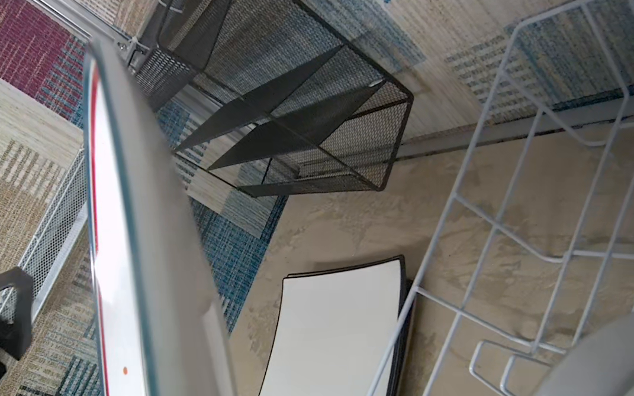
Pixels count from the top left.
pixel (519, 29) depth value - 16.5 inches.
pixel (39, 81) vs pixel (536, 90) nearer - Pixel (536, 90).
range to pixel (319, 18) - 17.9 inches.
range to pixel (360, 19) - 20.0 inches.
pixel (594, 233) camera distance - 15.8 inches.
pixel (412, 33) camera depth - 19.7 inches.
